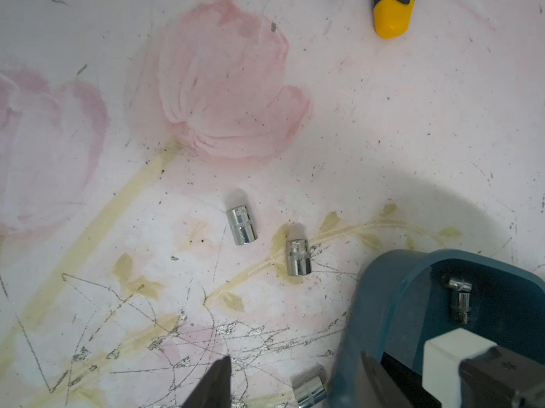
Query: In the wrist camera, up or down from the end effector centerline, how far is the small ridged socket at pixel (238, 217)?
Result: Up by 0.6 cm.
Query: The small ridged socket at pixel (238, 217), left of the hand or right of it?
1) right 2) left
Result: 2
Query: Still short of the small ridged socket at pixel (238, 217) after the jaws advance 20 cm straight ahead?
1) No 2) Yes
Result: 1
